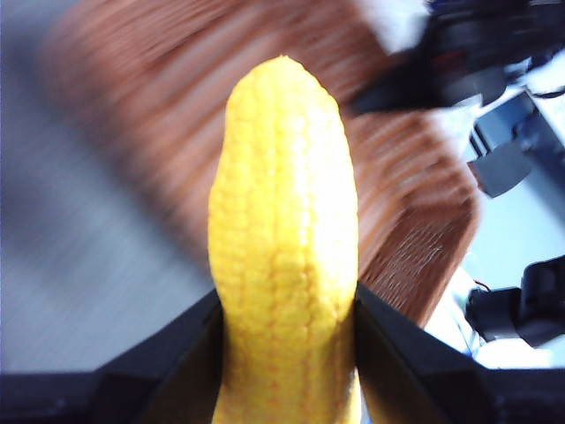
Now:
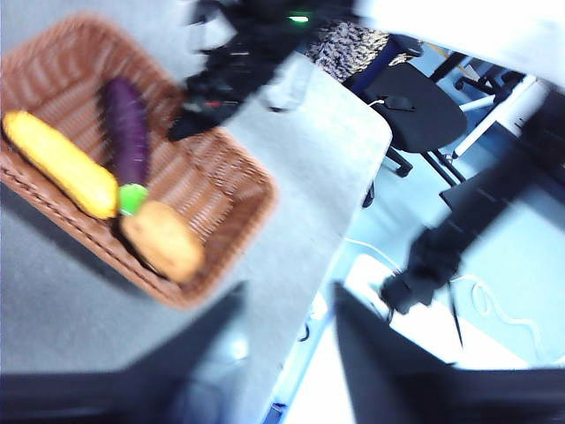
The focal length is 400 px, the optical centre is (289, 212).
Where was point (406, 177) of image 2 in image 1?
hidden
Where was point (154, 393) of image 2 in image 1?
on the gripper
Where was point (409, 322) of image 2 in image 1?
[491, 349]
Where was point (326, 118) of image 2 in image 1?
hidden
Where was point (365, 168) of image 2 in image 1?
[458, 144]
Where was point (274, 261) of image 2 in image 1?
hidden
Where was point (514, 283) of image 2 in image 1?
[500, 258]
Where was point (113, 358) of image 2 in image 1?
hidden
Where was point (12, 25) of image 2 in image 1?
out of view
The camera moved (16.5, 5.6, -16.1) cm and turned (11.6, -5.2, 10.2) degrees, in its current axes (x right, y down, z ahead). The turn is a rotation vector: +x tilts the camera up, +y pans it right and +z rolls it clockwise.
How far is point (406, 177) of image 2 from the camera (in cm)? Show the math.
In image 1: hidden, so can't triangulate
Estimated depth ~ 199.9 cm
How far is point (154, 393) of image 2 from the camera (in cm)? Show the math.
In image 1: it moves with the camera, so can't triangulate
Estimated depth ~ 5.5 cm
